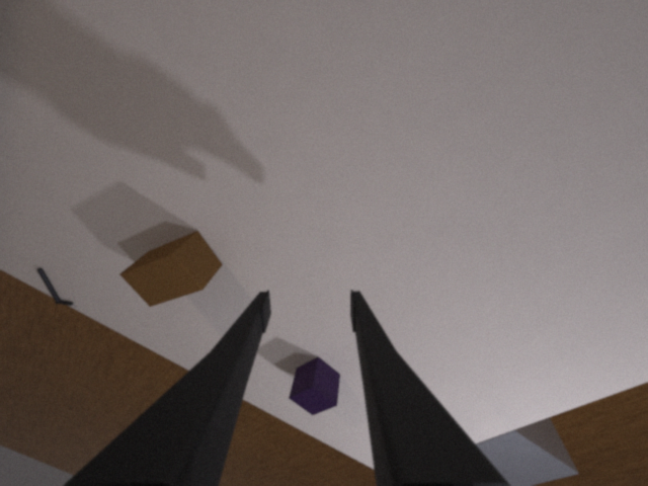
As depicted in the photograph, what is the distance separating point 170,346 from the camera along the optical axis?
44.8 centimetres

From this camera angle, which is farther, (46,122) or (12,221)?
(12,221)

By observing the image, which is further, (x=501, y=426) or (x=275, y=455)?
(x=275, y=455)

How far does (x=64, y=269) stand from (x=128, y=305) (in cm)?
9.4

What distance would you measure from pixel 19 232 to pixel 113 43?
29.7 centimetres

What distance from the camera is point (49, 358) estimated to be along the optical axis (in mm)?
1907

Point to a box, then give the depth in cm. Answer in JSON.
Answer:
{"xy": [173, 269], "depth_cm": 29.4}

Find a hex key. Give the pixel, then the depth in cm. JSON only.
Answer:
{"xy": [52, 289], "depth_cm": 41.1}

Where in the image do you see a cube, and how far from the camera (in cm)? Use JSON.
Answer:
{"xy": [315, 386], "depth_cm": 37.3}

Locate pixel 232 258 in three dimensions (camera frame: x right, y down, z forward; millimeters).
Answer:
(-110, 19, 339)

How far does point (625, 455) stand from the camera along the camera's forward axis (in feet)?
5.103

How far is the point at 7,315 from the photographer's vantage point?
67.46 inches

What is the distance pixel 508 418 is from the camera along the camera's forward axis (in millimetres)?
420

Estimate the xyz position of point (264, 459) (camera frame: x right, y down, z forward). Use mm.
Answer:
(-467, 1703, 2221)

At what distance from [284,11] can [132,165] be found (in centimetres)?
21.1

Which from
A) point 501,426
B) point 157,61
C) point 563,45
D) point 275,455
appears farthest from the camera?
point 275,455

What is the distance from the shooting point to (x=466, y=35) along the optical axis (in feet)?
0.670

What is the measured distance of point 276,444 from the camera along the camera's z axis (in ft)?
6.798

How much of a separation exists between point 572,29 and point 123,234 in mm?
464

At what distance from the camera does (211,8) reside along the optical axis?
0.713 feet
